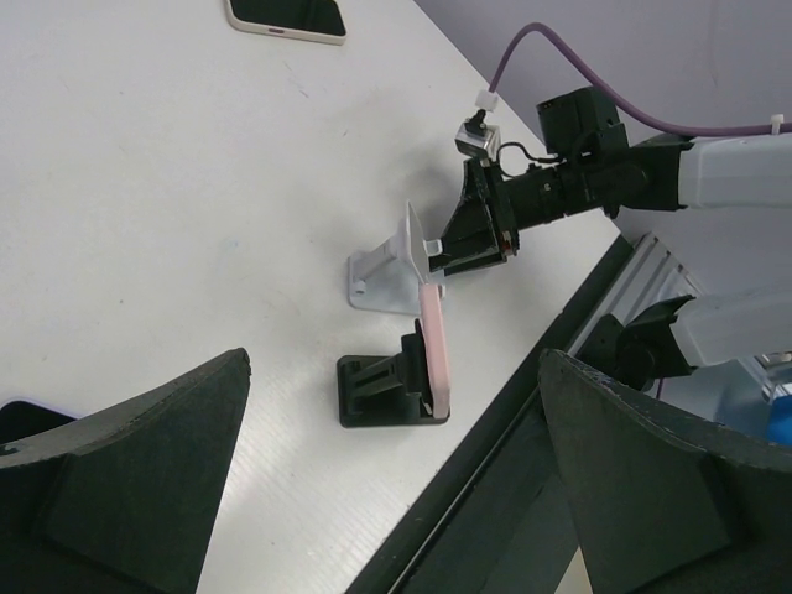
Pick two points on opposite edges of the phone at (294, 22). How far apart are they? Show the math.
Actual size ≈ 14.8 cm
Endpoints: (230, 22), (343, 22)
Size in pixels = 343 - 230 = 113 px
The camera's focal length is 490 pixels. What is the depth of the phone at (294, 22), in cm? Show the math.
Distance = focal length · actual size / size in pixels = 490 · 14.8 / 113 = 64.2 cm
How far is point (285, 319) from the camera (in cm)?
47.2
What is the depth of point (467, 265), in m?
0.538
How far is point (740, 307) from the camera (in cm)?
42.9
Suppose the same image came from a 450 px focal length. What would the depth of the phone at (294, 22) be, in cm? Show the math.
Distance = focal length · actual size / size in pixels = 450 · 14.8 / 113 = 58.9 cm
